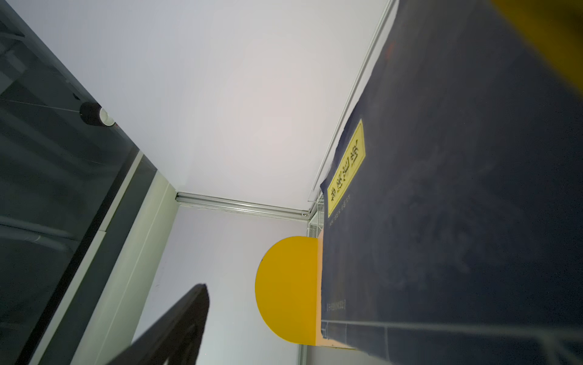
Prompt: is pixel [102, 20] nearer to camera compared to pixel [61, 242]
Answer yes or no.
Response: Yes

Prompt: Are the camera and pixel [178, 237] separated by more than 67 inches? Answer yes or no.
Response: No

Prompt: Please report the distance between the lens and pixel [197, 17].
Response: 11.2 inches

